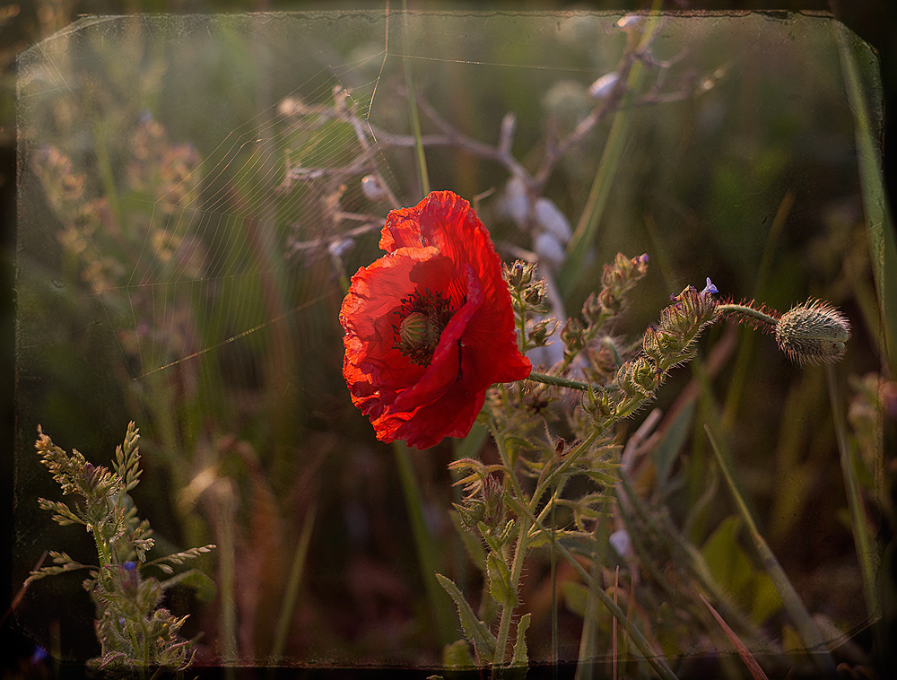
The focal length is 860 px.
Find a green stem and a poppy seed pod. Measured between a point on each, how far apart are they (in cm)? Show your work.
Green stem: pixel (518, 550), depth ≈ 21.0 cm
Poppy seed pod: pixel (813, 333), depth ≈ 18.6 cm
Difference in the image plane ≈ 8.2 cm
Depth difference = 21.0 - 18.6 = 2.4 cm
Total distance = sqrt(difference in the image plane^2 + depth difference^2) = sqrt(8.2^2 + 2.4^2) = 8.5 cm
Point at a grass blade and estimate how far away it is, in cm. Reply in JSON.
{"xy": [856, 504], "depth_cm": 26.1}
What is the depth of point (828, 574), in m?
0.281
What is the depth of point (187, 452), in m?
0.316
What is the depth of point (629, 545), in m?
0.276
